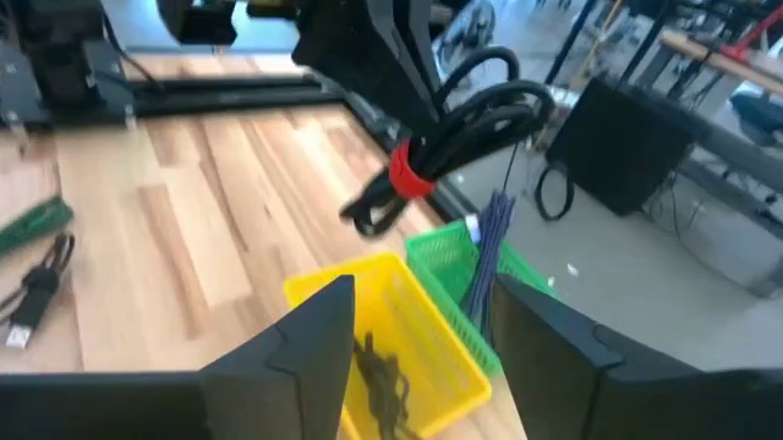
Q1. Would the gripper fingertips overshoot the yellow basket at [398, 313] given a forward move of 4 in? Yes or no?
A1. No

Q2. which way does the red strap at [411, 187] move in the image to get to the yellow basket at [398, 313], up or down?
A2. down

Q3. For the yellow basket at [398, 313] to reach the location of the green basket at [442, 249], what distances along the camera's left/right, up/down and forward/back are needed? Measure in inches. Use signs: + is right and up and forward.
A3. [+2.0, +2.2, +2.2]

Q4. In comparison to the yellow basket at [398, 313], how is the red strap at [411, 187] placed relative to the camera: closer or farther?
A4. closer

